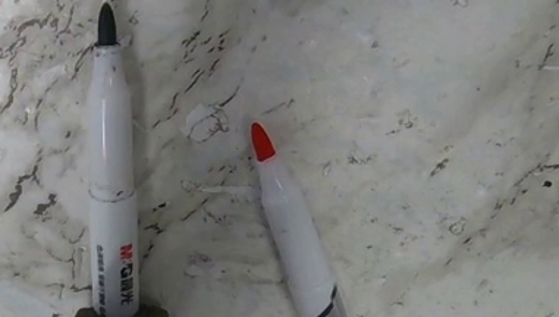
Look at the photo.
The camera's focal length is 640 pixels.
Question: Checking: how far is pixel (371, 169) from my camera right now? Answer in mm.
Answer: 131 mm.

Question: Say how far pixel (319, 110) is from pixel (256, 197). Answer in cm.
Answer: 2.2 cm.

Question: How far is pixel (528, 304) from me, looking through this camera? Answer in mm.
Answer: 148 mm.

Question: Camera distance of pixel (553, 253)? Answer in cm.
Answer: 14.2 cm.

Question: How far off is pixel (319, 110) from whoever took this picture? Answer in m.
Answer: 0.125 m.

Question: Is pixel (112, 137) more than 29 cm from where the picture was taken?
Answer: No.

